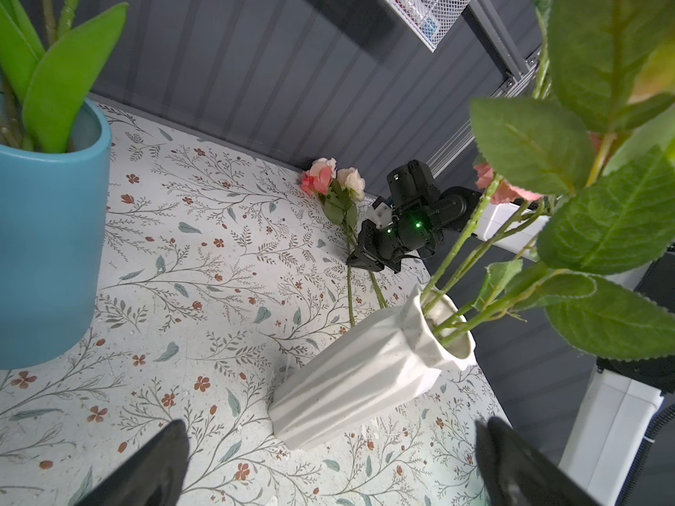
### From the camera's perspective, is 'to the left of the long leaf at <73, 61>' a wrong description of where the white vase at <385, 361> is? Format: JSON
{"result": "yes"}

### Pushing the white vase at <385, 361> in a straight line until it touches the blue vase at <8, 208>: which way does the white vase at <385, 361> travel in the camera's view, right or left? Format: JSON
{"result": "left"}

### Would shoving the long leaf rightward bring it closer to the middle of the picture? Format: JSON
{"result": "yes"}

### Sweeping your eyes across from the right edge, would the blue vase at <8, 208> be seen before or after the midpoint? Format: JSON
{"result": "after"}

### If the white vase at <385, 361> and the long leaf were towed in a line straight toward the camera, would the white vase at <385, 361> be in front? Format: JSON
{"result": "no"}

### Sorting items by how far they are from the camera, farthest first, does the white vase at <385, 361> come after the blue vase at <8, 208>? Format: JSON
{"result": "no"}

